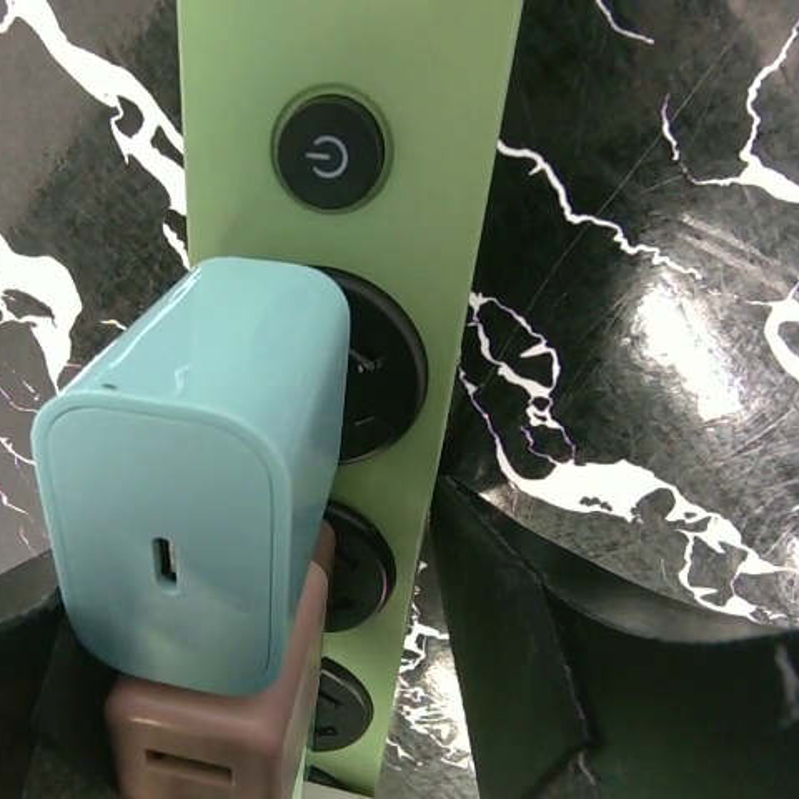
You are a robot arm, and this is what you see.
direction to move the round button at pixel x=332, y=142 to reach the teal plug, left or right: left
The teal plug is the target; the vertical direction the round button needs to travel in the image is down.
